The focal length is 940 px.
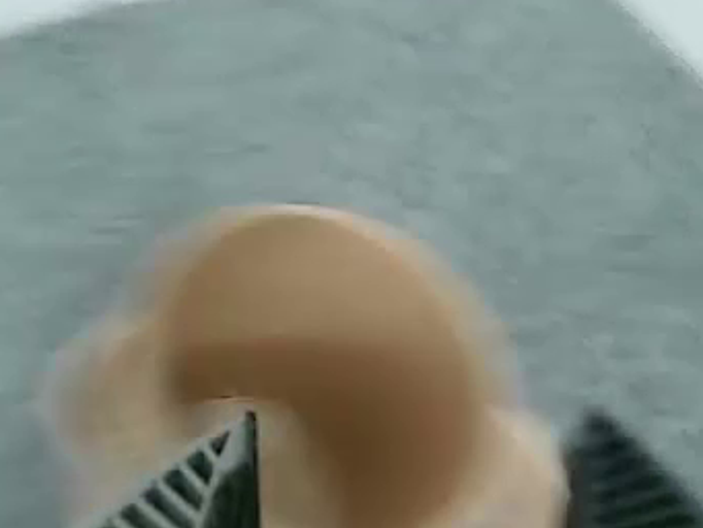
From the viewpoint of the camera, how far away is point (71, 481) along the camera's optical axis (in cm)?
27.7

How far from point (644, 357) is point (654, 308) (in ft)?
0.07

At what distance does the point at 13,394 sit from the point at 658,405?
0.24 meters

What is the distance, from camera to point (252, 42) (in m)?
0.35

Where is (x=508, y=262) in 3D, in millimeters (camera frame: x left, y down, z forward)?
(-61, 0, 365)

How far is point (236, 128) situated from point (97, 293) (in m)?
0.08

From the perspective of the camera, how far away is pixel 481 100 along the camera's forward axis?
38.6cm

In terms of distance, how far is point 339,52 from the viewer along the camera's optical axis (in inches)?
14.40

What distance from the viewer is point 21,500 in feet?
0.88

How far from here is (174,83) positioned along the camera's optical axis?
332 mm

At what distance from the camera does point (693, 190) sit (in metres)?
0.41

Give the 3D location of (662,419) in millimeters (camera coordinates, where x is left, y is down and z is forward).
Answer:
(-121, 61, 369)

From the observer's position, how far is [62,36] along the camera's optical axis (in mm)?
320

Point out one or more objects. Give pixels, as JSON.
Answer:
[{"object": "paper cup", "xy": [314, 326]}]

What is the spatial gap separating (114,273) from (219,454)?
0.20m
